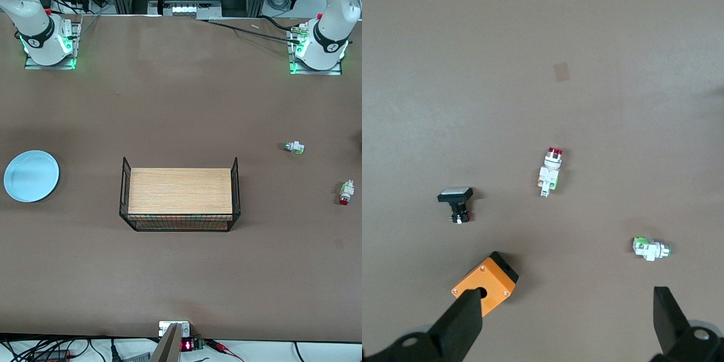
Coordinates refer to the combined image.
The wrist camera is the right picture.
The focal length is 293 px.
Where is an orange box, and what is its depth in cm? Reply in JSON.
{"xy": [485, 284], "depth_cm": 48.7}
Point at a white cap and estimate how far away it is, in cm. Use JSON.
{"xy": [455, 202], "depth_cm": 49.9}
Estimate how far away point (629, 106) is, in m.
0.504
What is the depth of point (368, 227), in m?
0.540
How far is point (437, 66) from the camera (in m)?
0.493
